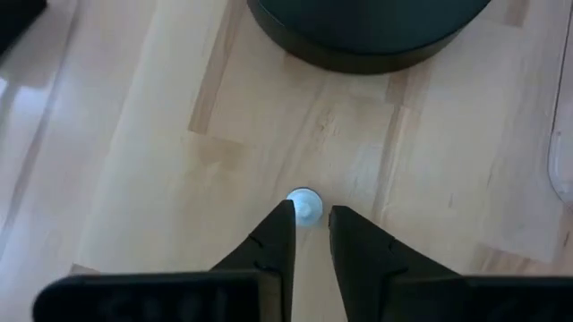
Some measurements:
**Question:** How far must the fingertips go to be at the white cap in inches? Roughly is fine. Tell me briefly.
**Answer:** 2 in, roughly.

